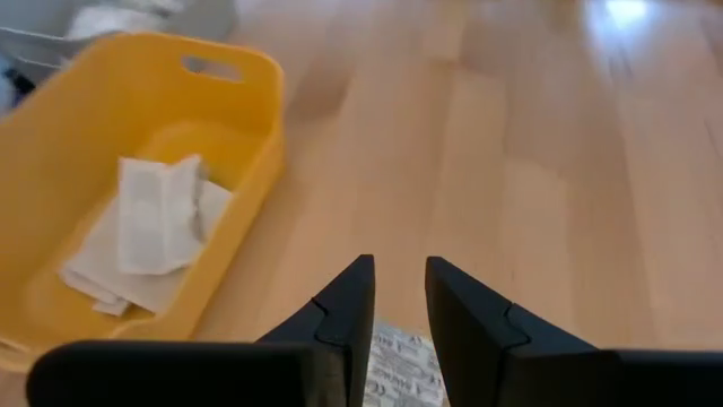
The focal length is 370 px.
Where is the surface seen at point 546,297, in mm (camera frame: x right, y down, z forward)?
(114, 57, 229)

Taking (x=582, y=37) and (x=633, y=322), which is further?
(x=582, y=37)

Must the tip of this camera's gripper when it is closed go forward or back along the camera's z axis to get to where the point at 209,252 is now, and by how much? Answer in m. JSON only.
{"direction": "forward", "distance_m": 0.094}

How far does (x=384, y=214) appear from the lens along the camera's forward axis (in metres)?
0.265

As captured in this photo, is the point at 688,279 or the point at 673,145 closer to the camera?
the point at 688,279

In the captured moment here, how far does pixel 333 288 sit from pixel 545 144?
273mm

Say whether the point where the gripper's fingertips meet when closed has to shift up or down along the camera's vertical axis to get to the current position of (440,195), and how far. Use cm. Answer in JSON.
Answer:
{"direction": "up", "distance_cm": 2.8}

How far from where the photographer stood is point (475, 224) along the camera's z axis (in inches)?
10.17

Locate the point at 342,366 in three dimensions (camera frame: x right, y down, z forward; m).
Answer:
(-0.003, 0.024, 0.054)

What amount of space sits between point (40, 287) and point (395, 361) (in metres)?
0.221

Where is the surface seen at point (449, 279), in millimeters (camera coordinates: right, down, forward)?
(20, 17, 87)

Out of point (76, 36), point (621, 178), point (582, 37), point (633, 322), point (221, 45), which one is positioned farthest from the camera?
point (582, 37)

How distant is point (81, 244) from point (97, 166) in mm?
56

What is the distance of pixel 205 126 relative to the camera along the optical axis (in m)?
0.300

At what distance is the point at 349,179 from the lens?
282 mm

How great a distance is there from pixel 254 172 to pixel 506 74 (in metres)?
0.254

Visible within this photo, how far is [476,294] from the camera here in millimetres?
79

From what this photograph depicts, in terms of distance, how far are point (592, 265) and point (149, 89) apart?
34.1 cm

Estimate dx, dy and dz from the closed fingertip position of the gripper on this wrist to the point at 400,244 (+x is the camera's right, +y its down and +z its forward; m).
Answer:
(0.014, 0.007, 0.142)

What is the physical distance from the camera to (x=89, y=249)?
0.246 metres

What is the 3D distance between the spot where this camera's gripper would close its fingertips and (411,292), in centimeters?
13.0

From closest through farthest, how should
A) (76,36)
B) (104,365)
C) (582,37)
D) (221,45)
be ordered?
(104,365)
(221,45)
(76,36)
(582,37)

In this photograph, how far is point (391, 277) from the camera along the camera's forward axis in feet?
0.785

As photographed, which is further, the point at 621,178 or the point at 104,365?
the point at 621,178

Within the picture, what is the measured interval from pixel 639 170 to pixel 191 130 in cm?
35.8

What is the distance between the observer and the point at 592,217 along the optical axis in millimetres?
258

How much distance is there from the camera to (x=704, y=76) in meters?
0.333
